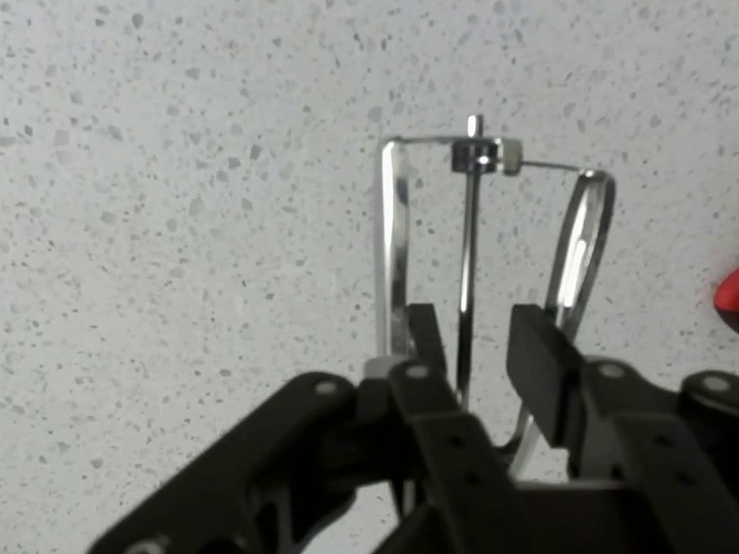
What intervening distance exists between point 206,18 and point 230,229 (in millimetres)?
67

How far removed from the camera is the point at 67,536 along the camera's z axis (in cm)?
24.3

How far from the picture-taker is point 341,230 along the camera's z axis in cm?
22.0

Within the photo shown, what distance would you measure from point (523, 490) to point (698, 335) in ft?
0.67

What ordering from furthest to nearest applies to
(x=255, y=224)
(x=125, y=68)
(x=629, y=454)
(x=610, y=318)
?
(x=610, y=318)
(x=255, y=224)
(x=125, y=68)
(x=629, y=454)

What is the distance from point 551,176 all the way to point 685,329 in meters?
0.10

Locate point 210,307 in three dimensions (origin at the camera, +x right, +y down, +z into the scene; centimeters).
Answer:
(-5.8, 1.1, 22.1)

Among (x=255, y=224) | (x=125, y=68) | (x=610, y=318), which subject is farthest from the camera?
(x=610, y=318)

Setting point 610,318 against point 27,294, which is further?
point 610,318

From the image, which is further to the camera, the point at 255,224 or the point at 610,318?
the point at 610,318

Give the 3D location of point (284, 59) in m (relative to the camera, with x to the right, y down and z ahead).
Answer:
(-0.027, -0.070, 0.198)

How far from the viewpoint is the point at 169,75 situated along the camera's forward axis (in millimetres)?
193

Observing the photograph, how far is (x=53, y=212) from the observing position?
0.20 m

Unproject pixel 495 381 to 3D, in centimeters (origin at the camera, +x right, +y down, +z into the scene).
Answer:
(5.2, 4.3, 25.4)

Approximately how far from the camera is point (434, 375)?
5.03 inches

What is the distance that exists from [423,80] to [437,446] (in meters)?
0.14

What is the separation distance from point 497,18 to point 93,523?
9.52 inches

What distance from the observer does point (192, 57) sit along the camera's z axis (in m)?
0.19

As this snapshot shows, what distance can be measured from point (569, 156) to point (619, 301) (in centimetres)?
6.6

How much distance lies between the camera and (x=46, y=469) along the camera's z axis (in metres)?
0.23

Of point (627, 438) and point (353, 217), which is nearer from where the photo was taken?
point (627, 438)

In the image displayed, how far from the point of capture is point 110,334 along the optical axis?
21.8cm

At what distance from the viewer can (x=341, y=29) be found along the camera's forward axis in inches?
7.79
